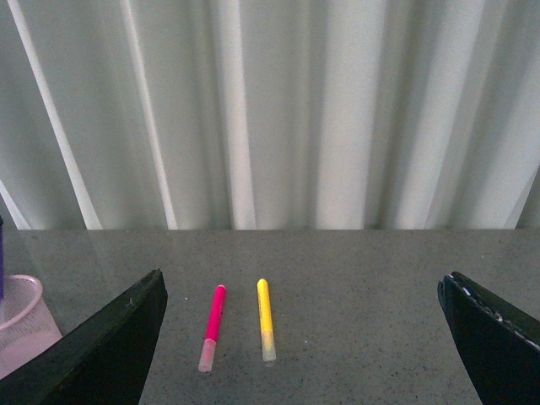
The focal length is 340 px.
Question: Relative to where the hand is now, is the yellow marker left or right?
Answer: left

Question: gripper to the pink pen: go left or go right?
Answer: left

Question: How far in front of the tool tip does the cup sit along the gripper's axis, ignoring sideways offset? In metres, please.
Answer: 0.158

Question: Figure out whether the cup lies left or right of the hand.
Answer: left

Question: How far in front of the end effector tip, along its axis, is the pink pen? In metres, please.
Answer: 0.228

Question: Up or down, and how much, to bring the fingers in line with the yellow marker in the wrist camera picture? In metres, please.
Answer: 0.281 down

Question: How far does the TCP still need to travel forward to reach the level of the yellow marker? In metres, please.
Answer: 0.241

